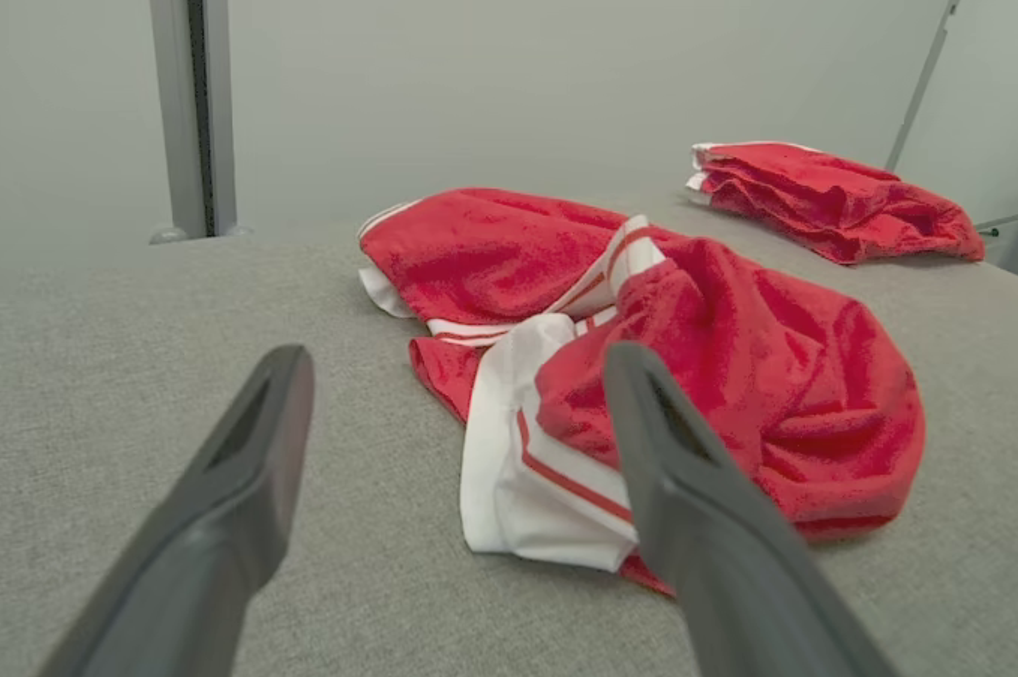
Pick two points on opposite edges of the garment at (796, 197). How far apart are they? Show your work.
Physical span ≈ 21.3 cm
Endpoints: (696, 168), (982, 252)
Apparent span = √((982 − 696)² + (252 − 168)²) = 298 px
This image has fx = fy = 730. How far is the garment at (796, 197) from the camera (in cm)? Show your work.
Depth = focal length × physical span ÷ apparent span = 730 × 21.3 ÷ 298 = 52.2 cm
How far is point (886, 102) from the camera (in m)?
1.130
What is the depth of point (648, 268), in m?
0.228
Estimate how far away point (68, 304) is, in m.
0.347
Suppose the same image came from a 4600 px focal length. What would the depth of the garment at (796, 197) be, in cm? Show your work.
Depth = focal length × physical span ÷ apparent span = 4600 × 21.3 ÷ 298 = 328.8 cm
